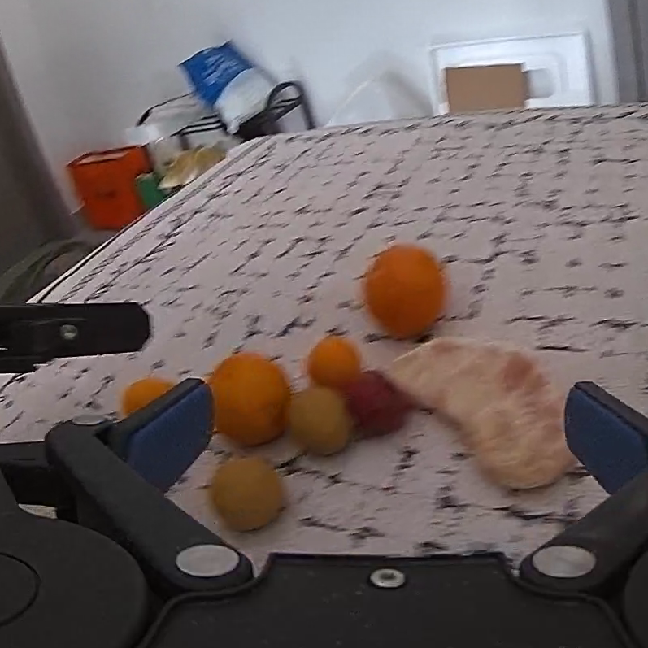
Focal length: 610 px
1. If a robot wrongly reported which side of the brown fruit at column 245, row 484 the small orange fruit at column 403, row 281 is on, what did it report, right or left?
left
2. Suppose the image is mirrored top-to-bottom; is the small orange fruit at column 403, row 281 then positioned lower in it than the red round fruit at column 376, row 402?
yes
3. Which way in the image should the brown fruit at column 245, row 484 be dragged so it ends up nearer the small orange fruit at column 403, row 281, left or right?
right
